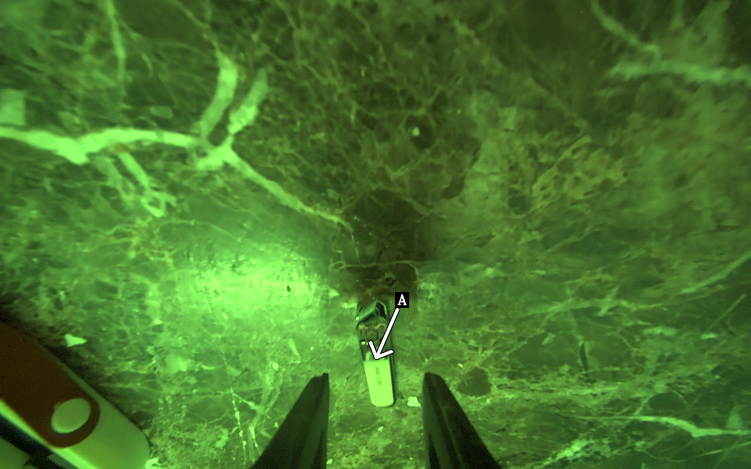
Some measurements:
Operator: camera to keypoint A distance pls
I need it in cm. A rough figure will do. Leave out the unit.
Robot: 10
